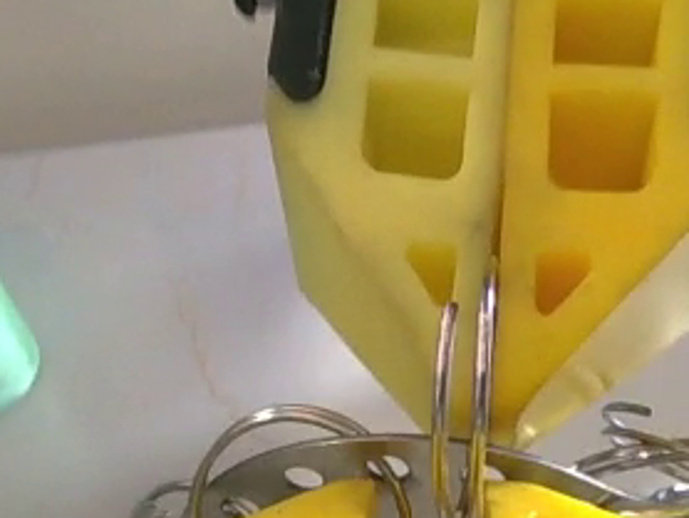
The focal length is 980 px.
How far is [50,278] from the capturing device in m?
0.610

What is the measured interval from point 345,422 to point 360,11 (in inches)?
12.99

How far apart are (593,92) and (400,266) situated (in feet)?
0.083

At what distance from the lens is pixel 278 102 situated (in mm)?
97

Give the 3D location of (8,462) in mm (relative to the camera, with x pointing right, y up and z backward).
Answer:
(-161, -97, -493)

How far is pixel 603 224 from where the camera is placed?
91mm

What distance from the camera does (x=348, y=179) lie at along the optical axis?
0.310ft

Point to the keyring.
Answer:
(469, 368)

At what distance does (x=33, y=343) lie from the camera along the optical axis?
55.2 centimetres

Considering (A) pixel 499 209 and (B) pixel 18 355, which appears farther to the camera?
(B) pixel 18 355

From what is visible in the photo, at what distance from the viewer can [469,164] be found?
0.306 ft

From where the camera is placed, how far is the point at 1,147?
0.869 m

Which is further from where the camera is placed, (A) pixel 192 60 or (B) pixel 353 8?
(A) pixel 192 60

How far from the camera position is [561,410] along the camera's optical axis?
0.094m

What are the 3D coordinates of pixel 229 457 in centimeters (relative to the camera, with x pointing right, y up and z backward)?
(-5.2, -8.9, -45.8)

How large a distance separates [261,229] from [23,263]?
0.511 ft

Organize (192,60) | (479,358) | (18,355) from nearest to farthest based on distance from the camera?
(479,358), (18,355), (192,60)
